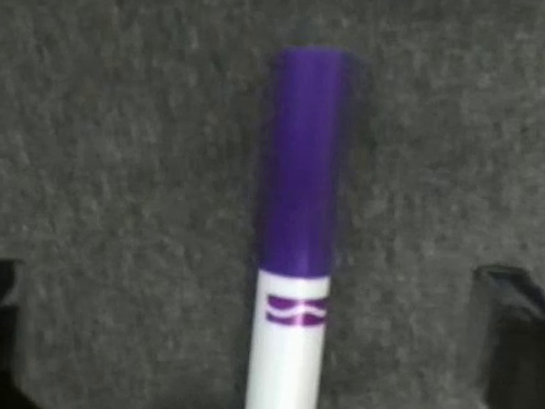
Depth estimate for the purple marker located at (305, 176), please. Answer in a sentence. The photo places the purple marker located at (305, 176) at a depth of 0.191 m.
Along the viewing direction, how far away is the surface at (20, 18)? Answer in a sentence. The estimated depth of the surface at (20, 18) from the camera is 0.181 m.
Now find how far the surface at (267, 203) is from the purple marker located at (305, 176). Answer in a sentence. The direct distance between the purple marker located at (305, 176) and the surface at (267, 203) works out to 0.011 m.
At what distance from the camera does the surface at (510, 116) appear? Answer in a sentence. Looking through the camera, the surface at (510, 116) is about 0.205 m away.
